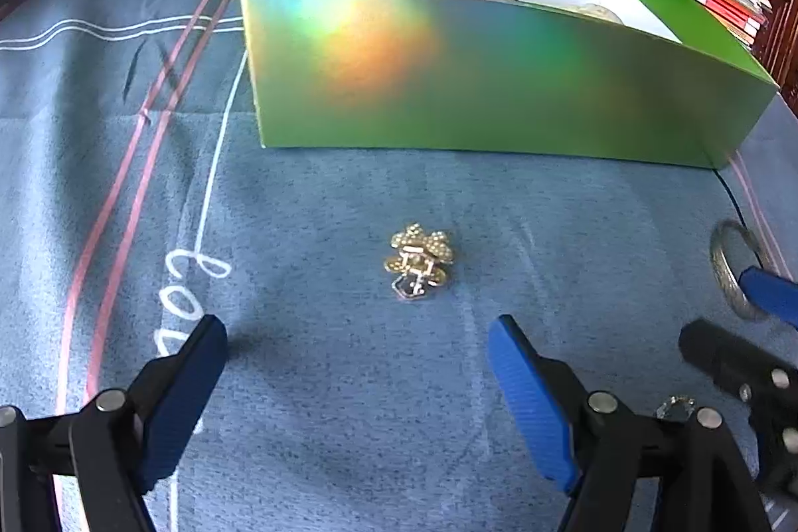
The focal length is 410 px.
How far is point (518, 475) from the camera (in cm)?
9.8
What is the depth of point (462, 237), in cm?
14.8
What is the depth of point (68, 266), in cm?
13.0
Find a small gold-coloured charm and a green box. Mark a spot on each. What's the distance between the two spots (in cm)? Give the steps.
Small gold-coloured charm: at (419, 258), depth ≈ 12.9 cm
Green box: at (379, 64), depth ≈ 13.4 cm
Offset across the image ≈ 6.7 cm
Depth offset = 13.4 - 12.9 = 0.5 cm
Straight-line distance = √(offset across the image² + depth offset²) = √(6.7² + 0.5²) = 6.7 cm
